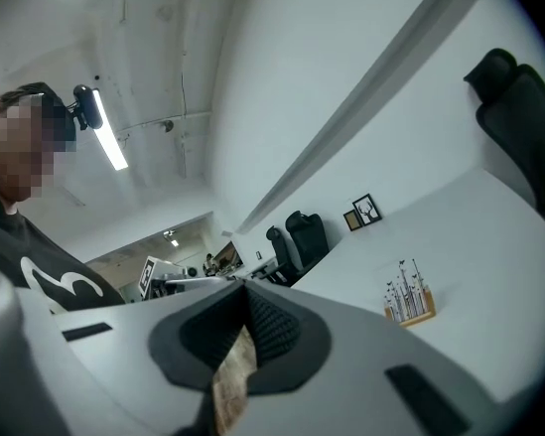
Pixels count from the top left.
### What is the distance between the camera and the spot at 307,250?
I'd say 4.7 ft.

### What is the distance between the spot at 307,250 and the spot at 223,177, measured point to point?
Around 5.5 ft.

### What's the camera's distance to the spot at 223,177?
Its depth is about 7.3 ft.

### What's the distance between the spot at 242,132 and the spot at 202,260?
Best guess: 16.2 ft.

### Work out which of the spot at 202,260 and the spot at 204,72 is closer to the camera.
Should be the spot at 204,72.

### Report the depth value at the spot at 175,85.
Its depth is about 4.0 ft.

